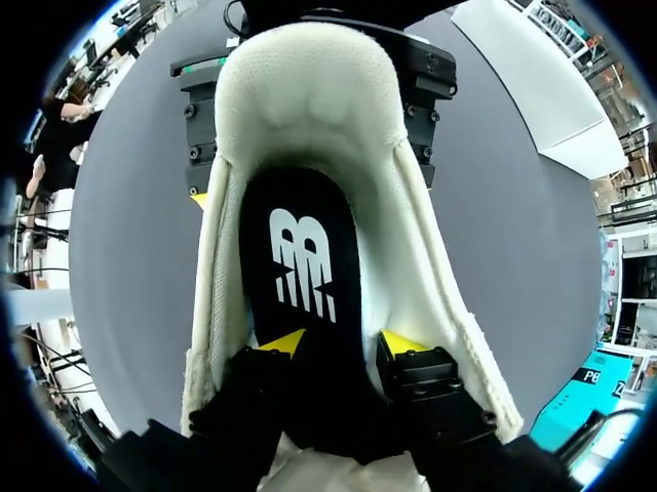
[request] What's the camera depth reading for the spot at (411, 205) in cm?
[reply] Approx. 6.1 cm.
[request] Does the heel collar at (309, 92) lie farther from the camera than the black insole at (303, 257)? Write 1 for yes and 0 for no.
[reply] 0
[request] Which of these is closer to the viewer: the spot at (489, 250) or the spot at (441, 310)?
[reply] The spot at (441, 310).
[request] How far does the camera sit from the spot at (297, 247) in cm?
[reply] Approx. 9.8 cm.
